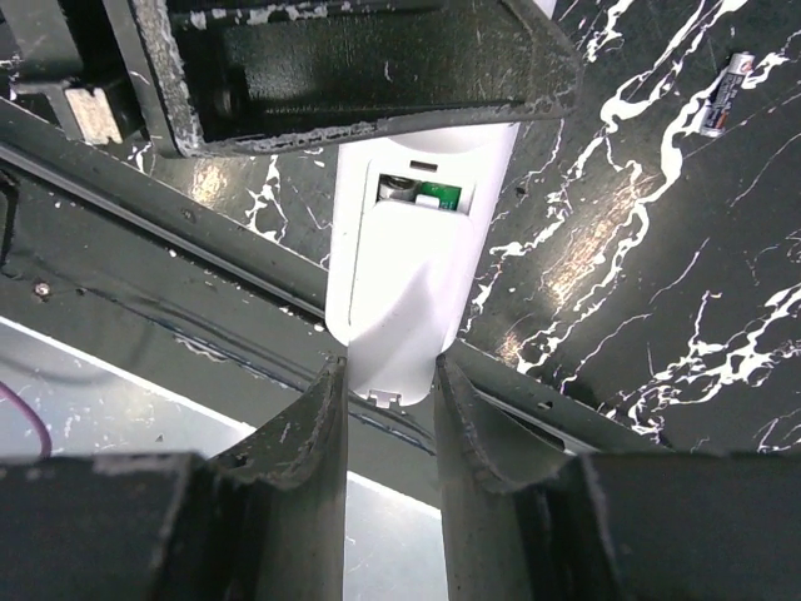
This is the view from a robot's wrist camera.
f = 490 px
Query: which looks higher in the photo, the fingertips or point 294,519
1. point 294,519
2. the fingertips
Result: 2. the fingertips
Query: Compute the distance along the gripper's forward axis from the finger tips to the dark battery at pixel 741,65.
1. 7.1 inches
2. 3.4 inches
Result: 1. 7.1 inches
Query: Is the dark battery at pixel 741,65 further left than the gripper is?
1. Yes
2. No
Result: 2. No
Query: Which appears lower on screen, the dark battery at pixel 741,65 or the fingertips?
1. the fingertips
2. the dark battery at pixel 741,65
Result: 1. the fingertips
